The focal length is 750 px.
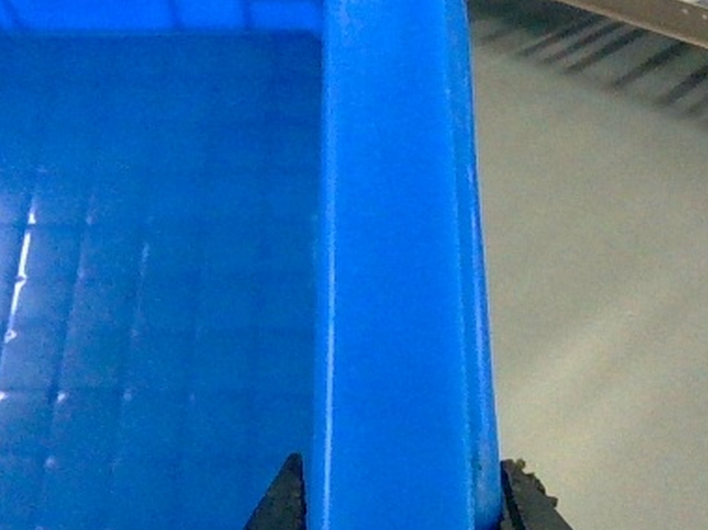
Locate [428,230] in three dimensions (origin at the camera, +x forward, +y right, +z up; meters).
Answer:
(0.082, 0.008, 0.004)

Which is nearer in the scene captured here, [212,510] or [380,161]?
[380,161]

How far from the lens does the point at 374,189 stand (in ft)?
0.279

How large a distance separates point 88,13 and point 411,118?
0.744 feet

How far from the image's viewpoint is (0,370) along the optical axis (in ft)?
0.789

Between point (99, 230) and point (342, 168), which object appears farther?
point (99, 230)

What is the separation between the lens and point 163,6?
273 millimetres

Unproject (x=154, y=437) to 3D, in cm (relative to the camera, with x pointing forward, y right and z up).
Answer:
(22.8, -6.2, -5.4)

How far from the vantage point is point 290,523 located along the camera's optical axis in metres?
0.071

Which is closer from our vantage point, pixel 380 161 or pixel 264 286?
pixel 380 161

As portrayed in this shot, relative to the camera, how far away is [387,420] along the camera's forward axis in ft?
0.250

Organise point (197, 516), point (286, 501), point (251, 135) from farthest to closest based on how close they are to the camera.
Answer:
point (251, 135) → point (197, 516) → point (286, 501)

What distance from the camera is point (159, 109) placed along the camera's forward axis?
28.1 cm

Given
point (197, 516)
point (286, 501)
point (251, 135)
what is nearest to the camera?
point (286, 501)

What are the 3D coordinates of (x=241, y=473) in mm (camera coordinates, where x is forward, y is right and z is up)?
(221, -33, -62)

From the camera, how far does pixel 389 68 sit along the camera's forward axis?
0.297 feet

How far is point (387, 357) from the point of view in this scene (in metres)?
0.078

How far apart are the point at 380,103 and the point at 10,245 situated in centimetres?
21.4

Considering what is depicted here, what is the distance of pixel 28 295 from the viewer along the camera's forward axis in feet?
0.833

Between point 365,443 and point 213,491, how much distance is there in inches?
6.24

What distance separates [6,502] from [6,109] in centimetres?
14.9

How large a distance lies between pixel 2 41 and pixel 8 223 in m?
0.074

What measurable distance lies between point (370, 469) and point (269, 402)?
16.2 centimetres
